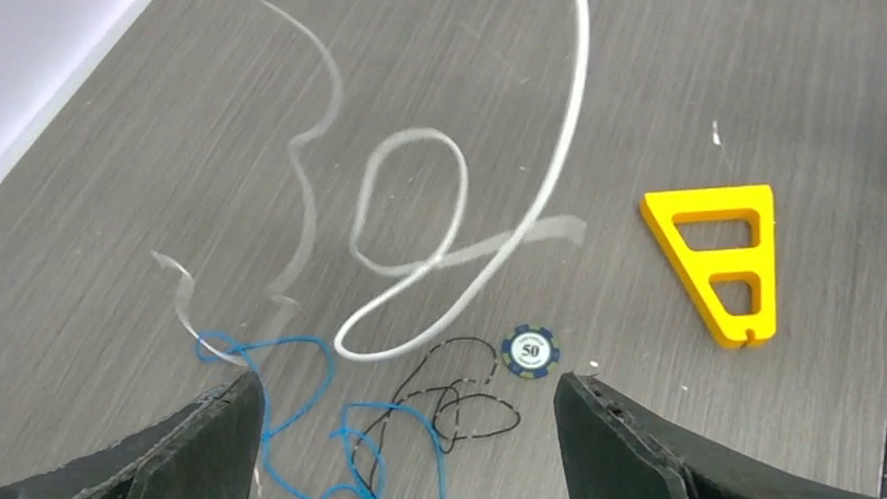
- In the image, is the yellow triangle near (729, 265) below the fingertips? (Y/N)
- N.
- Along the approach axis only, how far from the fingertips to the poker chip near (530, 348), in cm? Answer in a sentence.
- In the gripper's forward direction, the gap from the tips to the poker chip near (530, 348) measures 16.9 centimeters.
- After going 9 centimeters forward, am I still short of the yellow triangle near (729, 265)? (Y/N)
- Y
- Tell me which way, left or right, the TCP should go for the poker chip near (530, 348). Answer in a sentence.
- The side of the gripper that the poker chip near (530, 348) is on is the right.
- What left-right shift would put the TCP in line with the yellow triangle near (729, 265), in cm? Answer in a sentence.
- The off-center distance of the yellow triangle near (729, 265) from the gripper centerline is 21.9 centimeters to the right.
